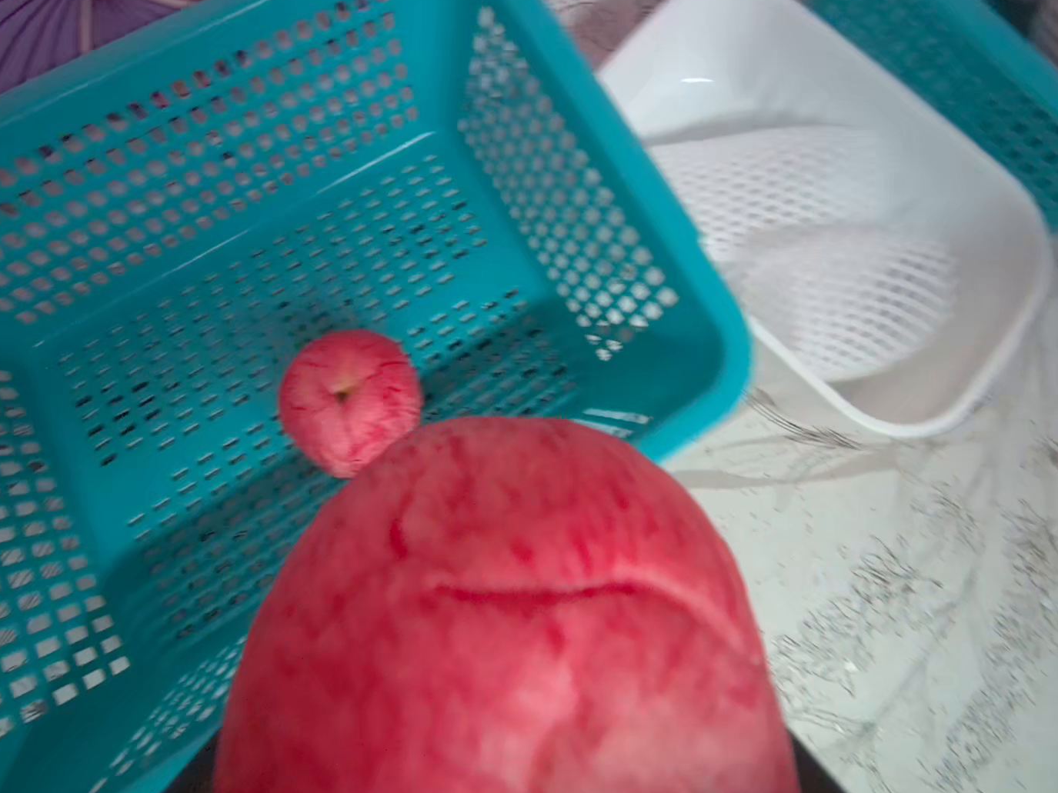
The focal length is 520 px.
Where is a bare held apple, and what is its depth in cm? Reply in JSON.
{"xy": [504, 646], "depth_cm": 5.1}
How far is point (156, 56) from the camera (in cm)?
21.9
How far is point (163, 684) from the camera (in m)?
0.255
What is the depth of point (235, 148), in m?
0.271
